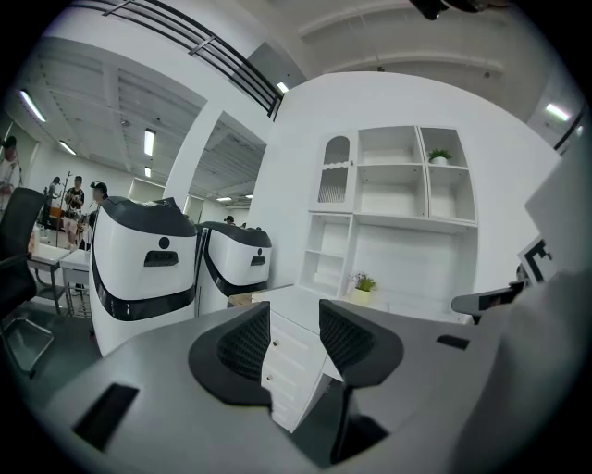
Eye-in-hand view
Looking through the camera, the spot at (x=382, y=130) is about 28.8in away.
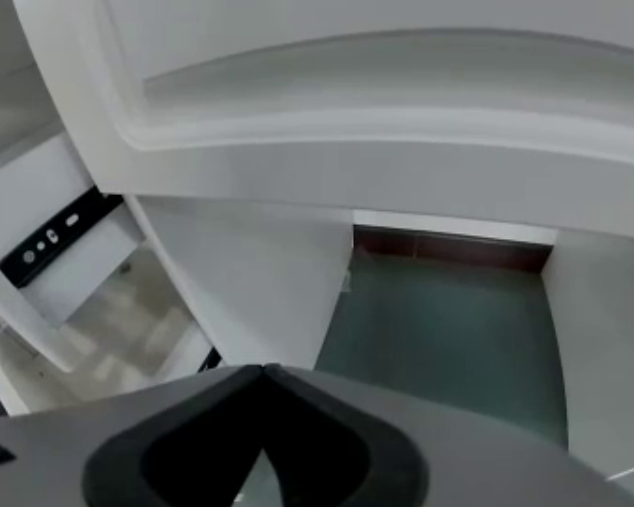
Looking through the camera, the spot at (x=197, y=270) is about 8.3in away.
